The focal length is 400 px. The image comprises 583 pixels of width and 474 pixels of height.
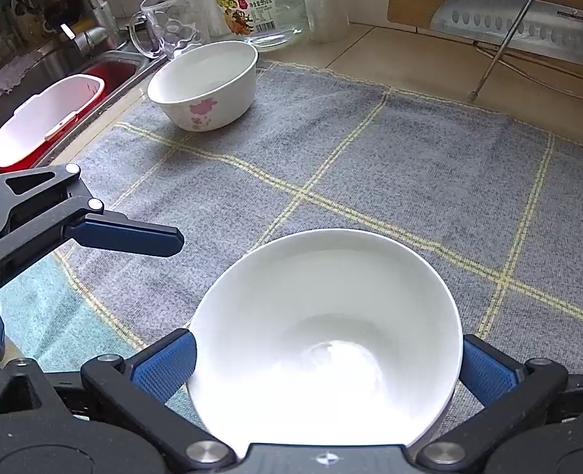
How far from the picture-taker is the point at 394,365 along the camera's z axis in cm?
14.3

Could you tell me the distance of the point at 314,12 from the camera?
1.356 feet

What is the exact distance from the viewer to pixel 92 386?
0.08 meters

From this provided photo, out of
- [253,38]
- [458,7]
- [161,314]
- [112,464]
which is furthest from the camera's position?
[253,38]

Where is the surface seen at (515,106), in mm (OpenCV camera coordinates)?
(198, -118, 305)

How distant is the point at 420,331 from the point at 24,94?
1.05 metres

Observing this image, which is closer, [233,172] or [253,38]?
[233,172]

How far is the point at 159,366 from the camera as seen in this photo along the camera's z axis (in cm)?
10.6

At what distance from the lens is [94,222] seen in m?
0.17

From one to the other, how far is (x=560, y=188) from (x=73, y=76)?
0.69m

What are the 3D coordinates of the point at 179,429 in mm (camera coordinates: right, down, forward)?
(-20, 34, 63)

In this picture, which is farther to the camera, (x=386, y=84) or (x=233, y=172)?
(x=386, y=84)

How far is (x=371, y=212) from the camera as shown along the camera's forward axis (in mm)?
267

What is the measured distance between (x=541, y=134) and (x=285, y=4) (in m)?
0.31

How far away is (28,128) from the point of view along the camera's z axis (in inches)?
21.63

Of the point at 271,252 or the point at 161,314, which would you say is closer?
the point at 271,252

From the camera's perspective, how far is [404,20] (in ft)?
1.06

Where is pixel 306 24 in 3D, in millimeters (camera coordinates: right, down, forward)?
(14, -263, 449)

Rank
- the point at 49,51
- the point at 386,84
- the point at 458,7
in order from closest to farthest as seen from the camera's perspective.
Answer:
the point at 458,7
the point at 386,84
the point at 49,51

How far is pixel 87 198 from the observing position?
0.17m

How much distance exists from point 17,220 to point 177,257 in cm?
13.3

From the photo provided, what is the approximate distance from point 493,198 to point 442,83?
0.495 ft

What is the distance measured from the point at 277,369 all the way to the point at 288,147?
0.20 metres
